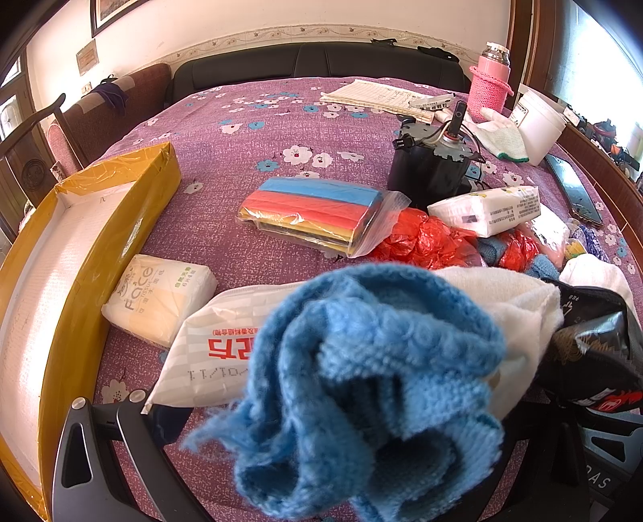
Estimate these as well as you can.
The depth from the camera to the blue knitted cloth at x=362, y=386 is 2in.
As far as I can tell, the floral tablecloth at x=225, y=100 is 16in from the camera.
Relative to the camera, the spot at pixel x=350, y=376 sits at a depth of 2in.
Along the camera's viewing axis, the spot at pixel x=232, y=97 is 16in out.
